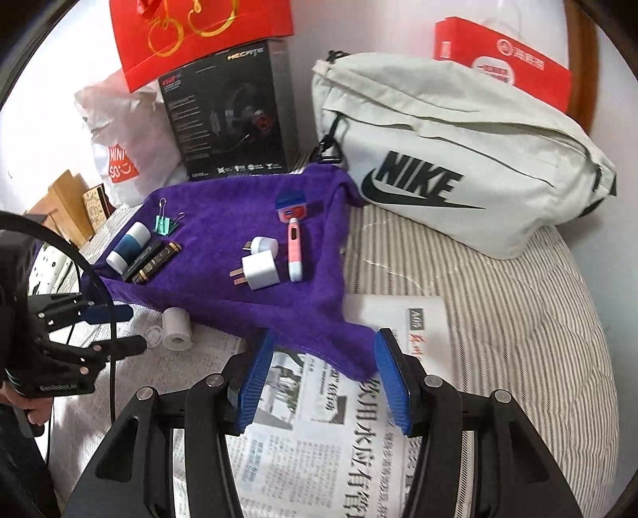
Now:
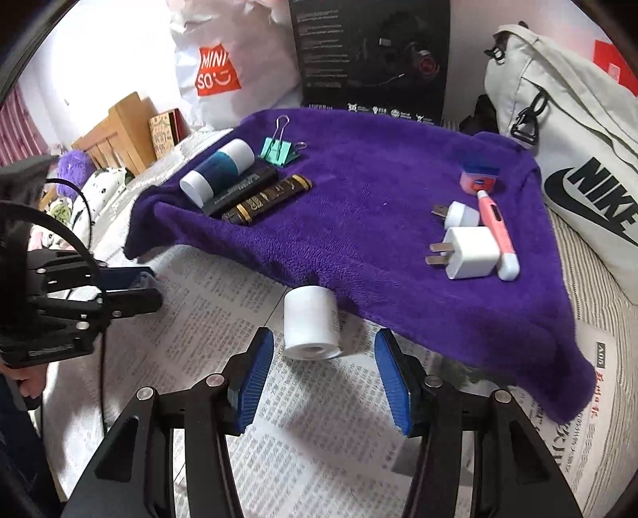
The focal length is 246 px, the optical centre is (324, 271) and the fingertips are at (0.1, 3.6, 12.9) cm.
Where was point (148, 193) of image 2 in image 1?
[88, 270]
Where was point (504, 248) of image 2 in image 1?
[291, 259]
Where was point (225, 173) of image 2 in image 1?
[132, 249]
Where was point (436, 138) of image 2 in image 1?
[269, 185]
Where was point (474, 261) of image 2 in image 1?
[256, 276]
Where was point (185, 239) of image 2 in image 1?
[116, 298]
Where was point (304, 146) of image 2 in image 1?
[183, 215]
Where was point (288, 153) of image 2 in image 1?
[169, 225]
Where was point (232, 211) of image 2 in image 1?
[137, 275]
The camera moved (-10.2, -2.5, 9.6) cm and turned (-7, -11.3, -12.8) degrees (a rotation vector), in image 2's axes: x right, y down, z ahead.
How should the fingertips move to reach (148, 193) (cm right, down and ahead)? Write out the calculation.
Match in image 1: (88, 270)
Lens distortion: too large to triangulate
Depth ≈ 17.2 cm
Right of the camera ≈ -15.9 cm
Down from the camera ≈ -7.0 cm
From the fingertips = (right, down, depth) - fingertips = (-15.9, -7.0, 17.2) - (0.1, 3.6, 12.9) = (-16.0, -10.6, 4.3) cm
Is that point where the fingertips would close? no
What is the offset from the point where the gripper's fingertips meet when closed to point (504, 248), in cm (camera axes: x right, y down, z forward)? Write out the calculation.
Match in image 1: (291, 259)
Lens distortion: too large to triangulate
Depth ≈ 13.4 cm
Right of the camera ≈ 12.3 cm
Down from the camera ≈ -1.6 cm
From the fingertips = (right, down, depth) - fingertips = (12.3, -1.6, 13.4) - (0.1, 3.6, 12.9) = (12.2, -5.2, 0.5) cm
Is that point where the fingertips would close? no
